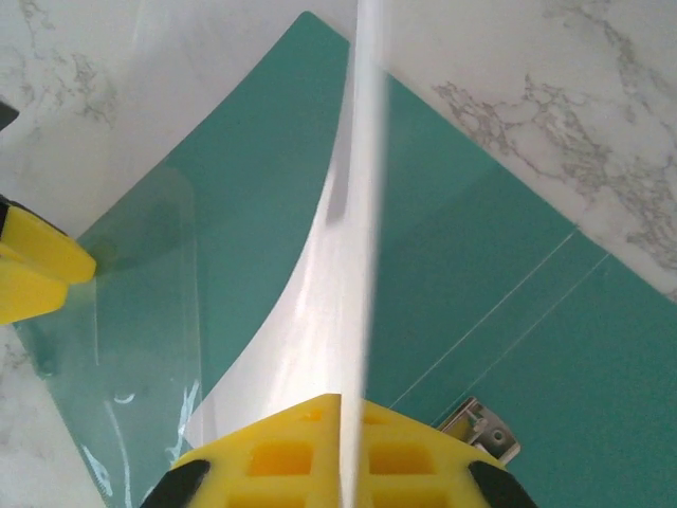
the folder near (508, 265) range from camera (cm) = 23.1
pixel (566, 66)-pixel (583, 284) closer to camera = pixel (583, 284)
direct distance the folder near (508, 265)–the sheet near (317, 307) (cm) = 11.1
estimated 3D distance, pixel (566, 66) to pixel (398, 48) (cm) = 10.7
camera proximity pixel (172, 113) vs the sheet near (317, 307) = sheet near (317, 307)
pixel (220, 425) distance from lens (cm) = 24.3
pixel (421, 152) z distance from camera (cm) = 25.9
